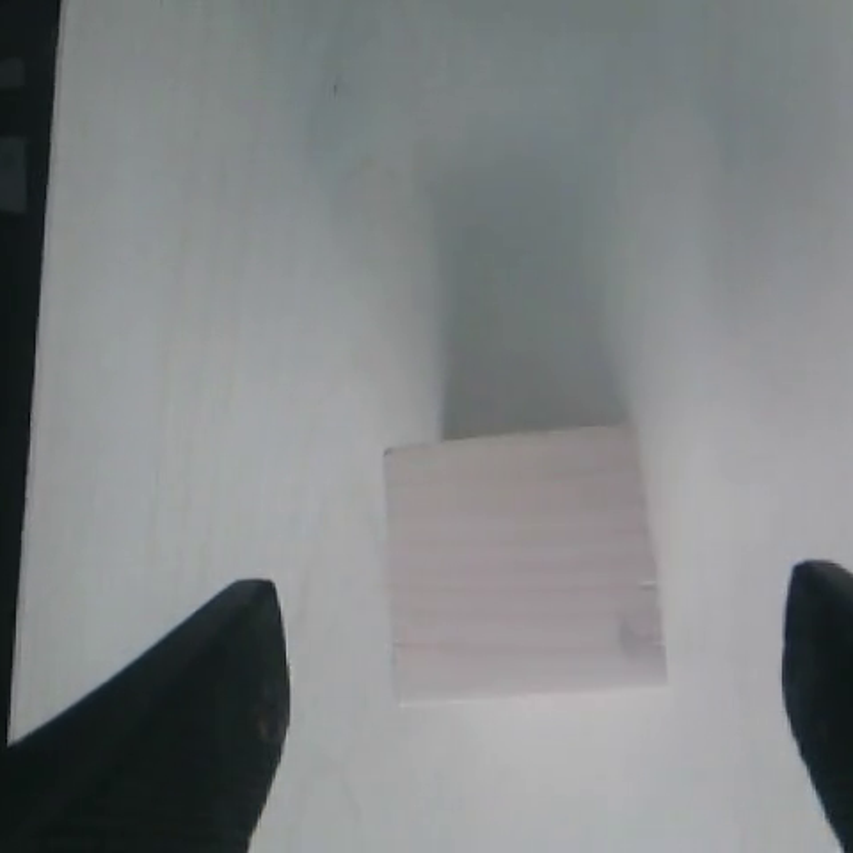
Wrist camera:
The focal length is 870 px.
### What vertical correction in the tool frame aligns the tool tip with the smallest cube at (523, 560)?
up 0.5 cm

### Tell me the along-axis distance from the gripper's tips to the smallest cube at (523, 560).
around 1.2 cm

